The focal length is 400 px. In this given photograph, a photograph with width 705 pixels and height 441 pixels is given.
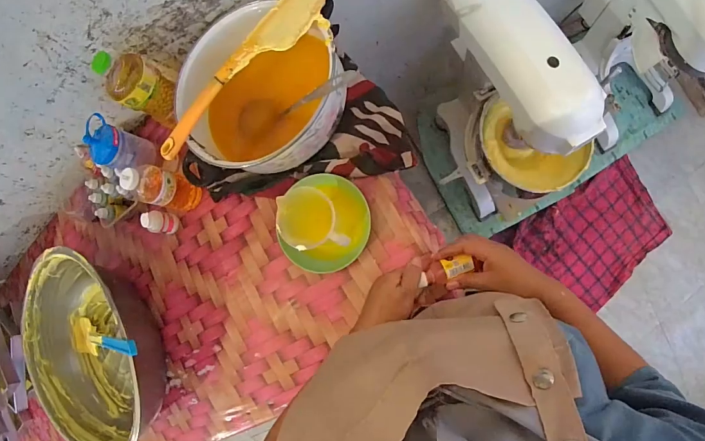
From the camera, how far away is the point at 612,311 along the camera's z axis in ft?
3.627

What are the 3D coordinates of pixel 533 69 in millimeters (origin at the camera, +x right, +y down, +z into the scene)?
(300, -257, 581)

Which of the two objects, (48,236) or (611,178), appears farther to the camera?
(611,178)

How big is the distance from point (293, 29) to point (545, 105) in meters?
0.428

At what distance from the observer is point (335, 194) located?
0.573 meters

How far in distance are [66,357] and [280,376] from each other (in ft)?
1.810

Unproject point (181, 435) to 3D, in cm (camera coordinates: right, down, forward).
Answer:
(-34.5, 41.0, 63.2)

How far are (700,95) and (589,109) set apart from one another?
3.376ft

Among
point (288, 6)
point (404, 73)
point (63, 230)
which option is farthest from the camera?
point (404, 73)

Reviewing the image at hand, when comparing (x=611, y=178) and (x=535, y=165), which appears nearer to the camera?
(x=535, y=165)

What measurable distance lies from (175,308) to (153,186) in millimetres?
233

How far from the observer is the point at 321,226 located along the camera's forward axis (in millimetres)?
508

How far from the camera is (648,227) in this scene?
110.5 centimetres

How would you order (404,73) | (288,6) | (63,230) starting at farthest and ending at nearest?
(404,73)
(63,230)
(288,6)

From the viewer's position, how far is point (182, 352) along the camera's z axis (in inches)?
25.19

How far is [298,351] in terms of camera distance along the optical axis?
591mm

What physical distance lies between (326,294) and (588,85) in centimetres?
56.3

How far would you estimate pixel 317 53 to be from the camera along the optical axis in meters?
0.604

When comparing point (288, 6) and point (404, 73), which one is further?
point (404, 73)

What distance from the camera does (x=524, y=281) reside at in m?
0.409

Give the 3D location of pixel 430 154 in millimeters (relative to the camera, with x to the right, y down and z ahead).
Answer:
(256, -219, 1278)

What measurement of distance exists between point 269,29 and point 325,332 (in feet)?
1.461

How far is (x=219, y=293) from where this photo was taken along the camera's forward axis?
628 millimetres
